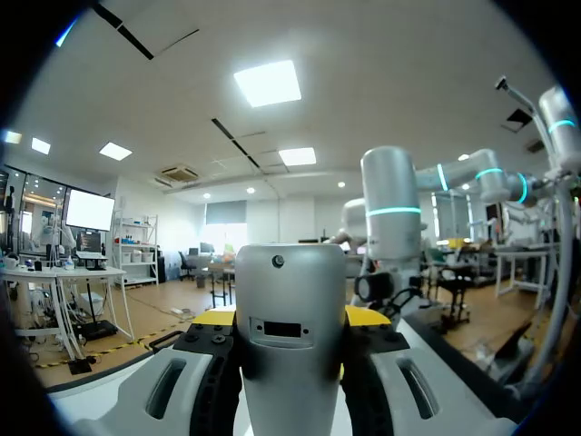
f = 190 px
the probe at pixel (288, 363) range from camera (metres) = 0.066
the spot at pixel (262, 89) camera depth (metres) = 1.619
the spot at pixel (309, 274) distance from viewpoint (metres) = 0.072
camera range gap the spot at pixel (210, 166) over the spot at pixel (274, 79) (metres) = 2.047
